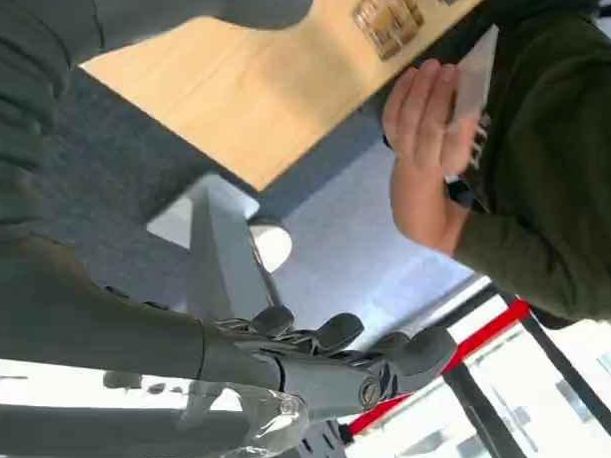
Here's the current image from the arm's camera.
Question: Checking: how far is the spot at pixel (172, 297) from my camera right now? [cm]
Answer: 174.5 centimeters

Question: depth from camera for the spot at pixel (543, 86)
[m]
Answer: 0.576 meters

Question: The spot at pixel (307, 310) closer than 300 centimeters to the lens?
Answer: yep

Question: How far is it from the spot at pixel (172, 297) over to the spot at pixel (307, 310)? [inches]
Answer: 30.0 inches

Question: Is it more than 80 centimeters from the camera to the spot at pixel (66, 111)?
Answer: yep

